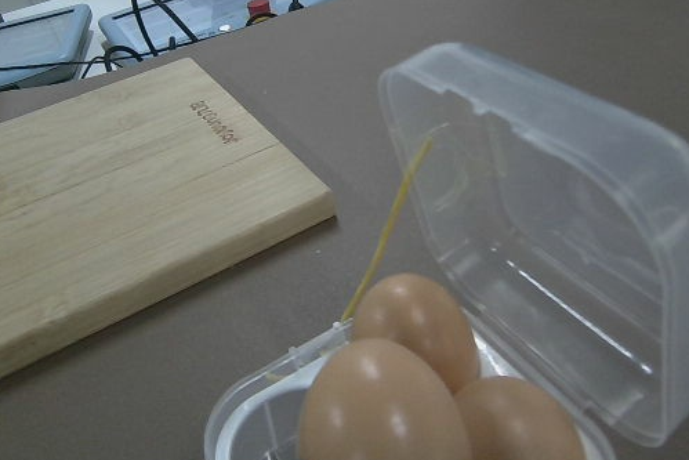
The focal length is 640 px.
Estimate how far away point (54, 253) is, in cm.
33.0
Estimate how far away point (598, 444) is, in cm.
20.4
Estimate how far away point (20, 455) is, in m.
0.250
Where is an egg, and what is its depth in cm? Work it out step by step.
Position in the image: (379, 415)
Edge pixels: (301, 409), (457, 409)
Size in pixels = 457 - 301 = 156 px
Actual size ≈ 3.7 cm
Depth = focal length × actual size / size in pixels = 640 × 3.7 / 156 = 15.2 cm
